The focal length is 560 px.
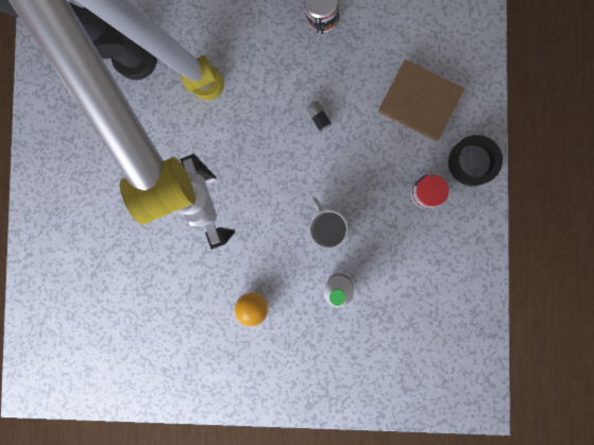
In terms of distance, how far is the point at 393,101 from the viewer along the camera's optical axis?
4.059ft

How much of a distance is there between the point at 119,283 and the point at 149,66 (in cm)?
50.5

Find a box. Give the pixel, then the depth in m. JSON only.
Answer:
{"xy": [421, 100], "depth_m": 1.231}

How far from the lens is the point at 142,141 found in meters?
0.60

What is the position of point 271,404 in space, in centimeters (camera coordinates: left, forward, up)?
(5.7, 128.9, -40.7)

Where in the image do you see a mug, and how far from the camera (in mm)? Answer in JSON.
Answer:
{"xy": [327, 227], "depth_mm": 1274}

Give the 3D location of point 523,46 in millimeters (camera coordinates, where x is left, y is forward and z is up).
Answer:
(-811, 1968, 632)

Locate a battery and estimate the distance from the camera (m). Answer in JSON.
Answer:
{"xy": [318, 116], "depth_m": 1.249}

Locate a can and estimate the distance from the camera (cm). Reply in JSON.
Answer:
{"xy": [321, 9], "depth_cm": 117.2}

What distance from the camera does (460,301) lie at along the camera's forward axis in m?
1.25

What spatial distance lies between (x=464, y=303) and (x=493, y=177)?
11.16 inches

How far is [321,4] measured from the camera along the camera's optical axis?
1.17m

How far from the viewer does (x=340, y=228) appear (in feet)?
4.17

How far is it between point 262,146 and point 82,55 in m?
0.77

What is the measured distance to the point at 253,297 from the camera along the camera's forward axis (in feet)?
4.06

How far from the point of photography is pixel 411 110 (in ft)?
4.05

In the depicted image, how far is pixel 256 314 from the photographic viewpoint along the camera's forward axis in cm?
122.7
